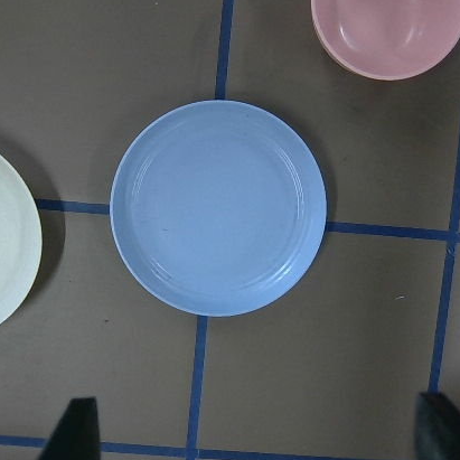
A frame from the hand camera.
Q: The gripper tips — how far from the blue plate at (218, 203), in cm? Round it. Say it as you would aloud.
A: thirty-five centimetres
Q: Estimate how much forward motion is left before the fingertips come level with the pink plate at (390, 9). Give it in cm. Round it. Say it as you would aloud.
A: thirty-five centimetres
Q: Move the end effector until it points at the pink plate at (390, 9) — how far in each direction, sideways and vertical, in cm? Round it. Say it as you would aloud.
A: fifteen centimetres to the right, then twenty-two centimetres up
